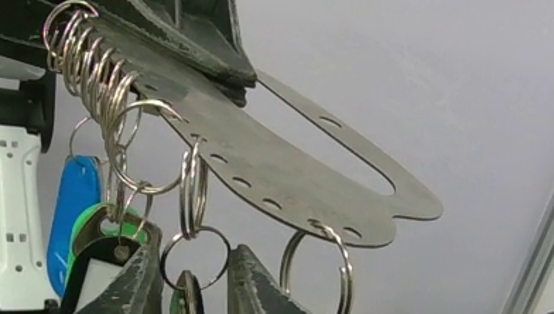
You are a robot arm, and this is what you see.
<question>So is the surface at (190, 50) further from the camera than 300 millimetres, would you say? Return a boolean.</question>
<answer>False</answer>
<question>In this picture, how far from the camera is the surface at (160, 72)? Report lengths in millimeters.</question>
<answer>188</answer>
<question>How far does the surface at (30, 289) lie from the point of view of this shot? Report lengths in millimeters.</question>
<answer>452</answer>
<question>distance from camera to the surface at (469, 75)? Report lengths in millimeters.</question>
<answer>860</answer>
<question>Is the surface at (523, 109) nearer the camera than the surface at (132, 19), or is it the reverse?</question>
<answer>surface at (132, 19)</answer>
<question>Tell me how far it is between the surface at (190, 50) and the surface at (160, 72). Report lengths in millimeters.</question>
<answer>18</answer>
<question>What's the distance to the surface at (221, 30) from the camera position? Report lengths in millimeters.</question>
<answer>243</answer>
